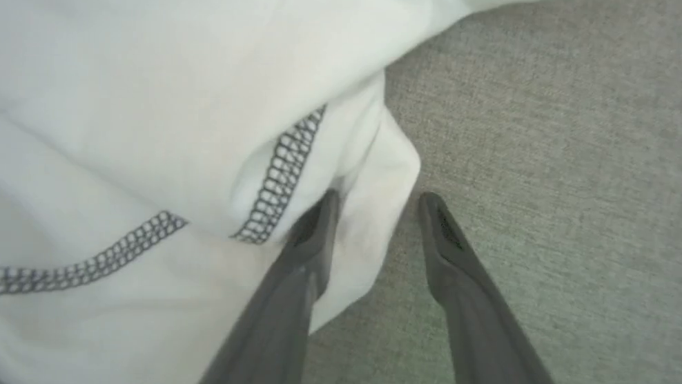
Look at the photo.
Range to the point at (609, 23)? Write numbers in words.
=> Four inches
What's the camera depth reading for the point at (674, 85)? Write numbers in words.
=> Four inches
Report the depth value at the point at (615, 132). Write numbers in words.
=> Four inches
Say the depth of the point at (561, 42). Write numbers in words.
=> Four inches
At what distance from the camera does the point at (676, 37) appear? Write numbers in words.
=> Four inches
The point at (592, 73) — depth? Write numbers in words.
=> Four inches
